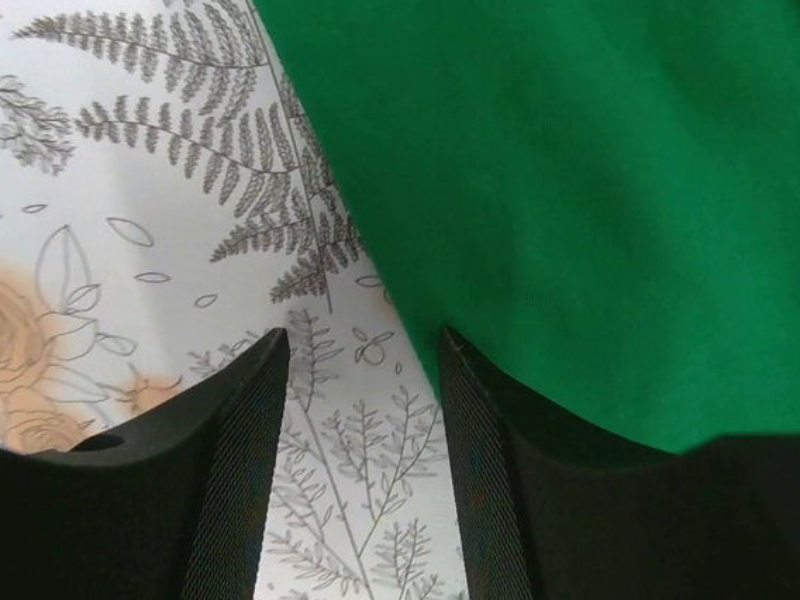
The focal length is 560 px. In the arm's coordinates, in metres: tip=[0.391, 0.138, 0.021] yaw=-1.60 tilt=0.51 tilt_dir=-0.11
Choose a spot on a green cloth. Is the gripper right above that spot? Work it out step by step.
Green cloth: at (565, 113)
Spot straight below the gripper: (361, 330)
Gap right in the image ≈ 0.049 m
Gap up in the image ≈ 0.058 m
Image right, in the arm's axes = (cos(yaw), sin(yaw)) = (cos(-1.60), sin(-1.60)) = (-0.029, -1.000)
Image up, in the arm's axes = (-sin(yaw), cos(yaw)) = (1.000, -0.029)
Move = gap right × image right + gap up × image up = 0.049 × (-0.029, -1.000) + 0.058 × (1.000, -0.029) = (0.057, -0.051) m
New position = tip + move = (0.391, 0.138) + (0.057, -0.051) = (0.448, 0.087) m
Length of the move = √(0.057² + (-0.051)²) = 0.076 m
Lined up (within 0.02 m)? 0.076 ≥ 0.02, so no
